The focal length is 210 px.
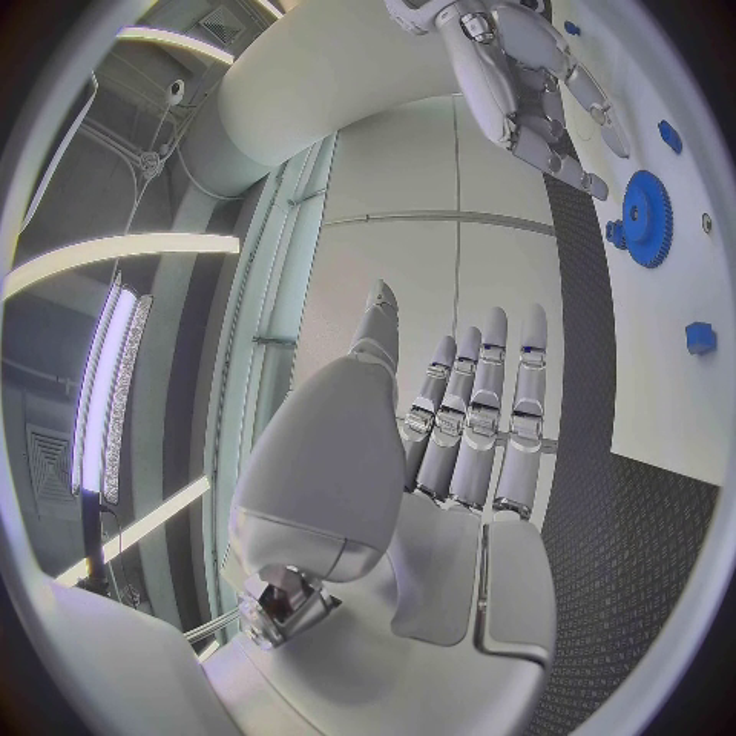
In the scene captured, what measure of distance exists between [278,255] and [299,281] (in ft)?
1.548

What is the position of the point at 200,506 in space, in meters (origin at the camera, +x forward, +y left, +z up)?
(1.393, 1.603, -0.999)

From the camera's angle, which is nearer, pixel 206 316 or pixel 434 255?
pixel 434 255

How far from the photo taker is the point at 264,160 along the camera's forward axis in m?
1.148

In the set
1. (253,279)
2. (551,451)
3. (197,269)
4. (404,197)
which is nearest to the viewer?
(551,451)

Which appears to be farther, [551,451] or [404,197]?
[404,197]

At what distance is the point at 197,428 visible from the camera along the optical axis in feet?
4.644

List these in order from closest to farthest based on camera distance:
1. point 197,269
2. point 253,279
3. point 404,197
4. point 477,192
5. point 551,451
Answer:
point 551,451, point 477,192, point 404,197, point 197,269, point 253,279

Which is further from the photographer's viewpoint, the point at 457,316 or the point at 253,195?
the point at 253,195

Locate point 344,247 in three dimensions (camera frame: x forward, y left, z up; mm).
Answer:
(1206, 176, 625)

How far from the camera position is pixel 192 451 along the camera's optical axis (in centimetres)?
142.7

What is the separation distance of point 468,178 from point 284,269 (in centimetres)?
188.3

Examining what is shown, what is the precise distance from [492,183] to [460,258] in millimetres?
451

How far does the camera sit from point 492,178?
0.852m

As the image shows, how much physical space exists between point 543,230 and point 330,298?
1225mm

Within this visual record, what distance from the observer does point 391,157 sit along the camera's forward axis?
111.4 cm

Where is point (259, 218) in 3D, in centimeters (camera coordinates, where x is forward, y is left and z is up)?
(177.6, 118.1, 129.8)

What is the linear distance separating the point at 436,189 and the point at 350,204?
56.3 centimetres

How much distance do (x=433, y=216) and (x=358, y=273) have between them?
494mm

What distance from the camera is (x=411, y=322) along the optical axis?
990mm

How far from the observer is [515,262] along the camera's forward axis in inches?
31.83

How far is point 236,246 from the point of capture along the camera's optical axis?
48.11 inches

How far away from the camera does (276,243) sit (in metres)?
2.058
